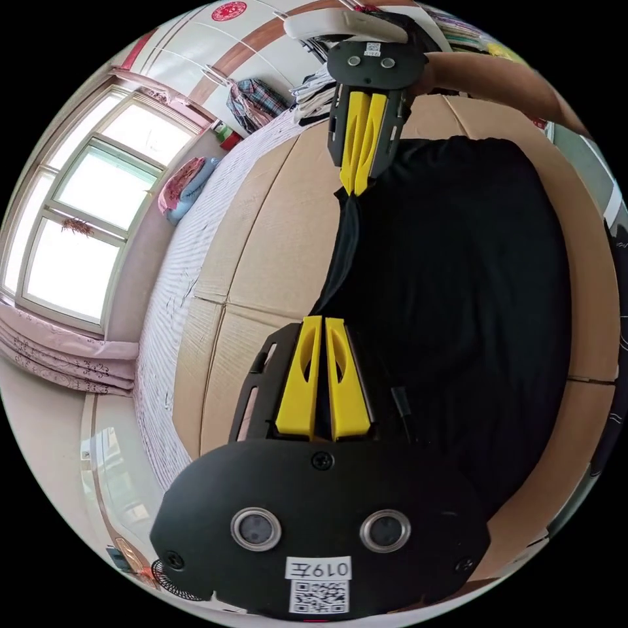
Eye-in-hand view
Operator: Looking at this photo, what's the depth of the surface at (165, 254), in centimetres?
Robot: 148.0 centimeters
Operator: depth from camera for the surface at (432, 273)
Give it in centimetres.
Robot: 18.0 centimeters
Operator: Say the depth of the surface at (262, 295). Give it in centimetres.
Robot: 35.5 centimeters
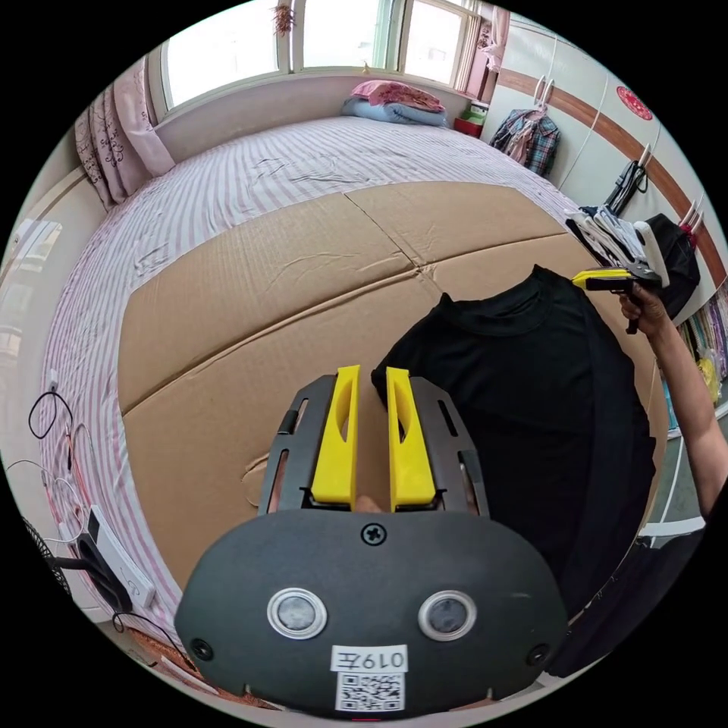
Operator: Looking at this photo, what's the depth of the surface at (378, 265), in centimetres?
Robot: 28.7 centimeters
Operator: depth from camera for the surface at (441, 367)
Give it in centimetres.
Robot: 23.2 centimeters
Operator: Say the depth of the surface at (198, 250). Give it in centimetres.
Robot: 29.5 centimeters
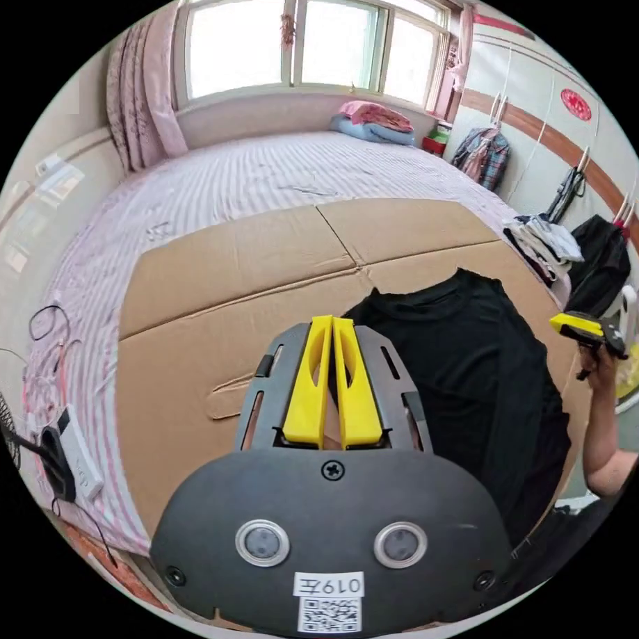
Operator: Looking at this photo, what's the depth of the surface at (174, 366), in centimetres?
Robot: 25.9 centimeters
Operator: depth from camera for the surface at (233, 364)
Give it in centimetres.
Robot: 26.8 centimeters
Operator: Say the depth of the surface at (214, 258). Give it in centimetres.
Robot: 37.5 centimeters
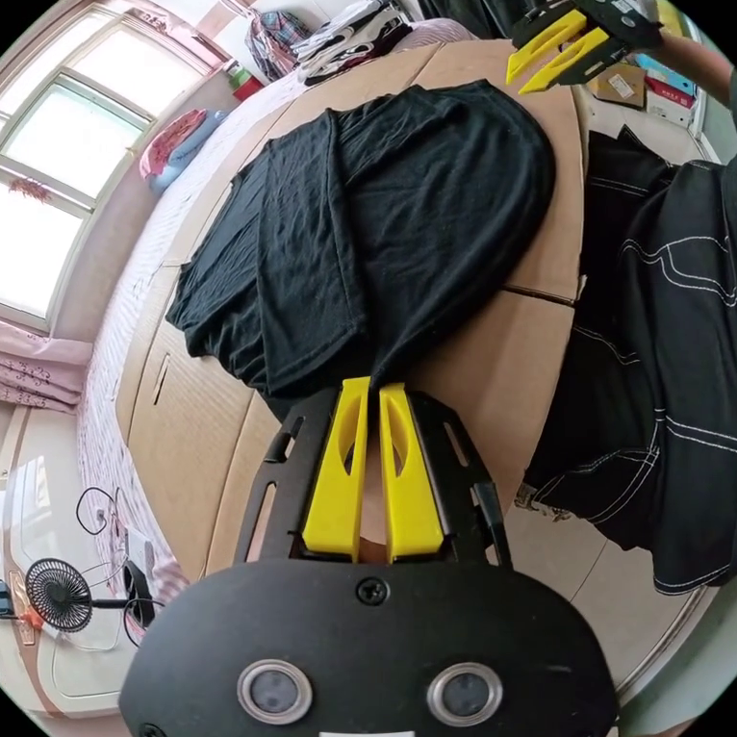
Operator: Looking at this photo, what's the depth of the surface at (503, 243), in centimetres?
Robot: 19.6 centimeters
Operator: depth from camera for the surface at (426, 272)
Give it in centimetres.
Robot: 22.2 centimeters
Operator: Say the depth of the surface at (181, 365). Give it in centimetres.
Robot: 44.2 centimeters
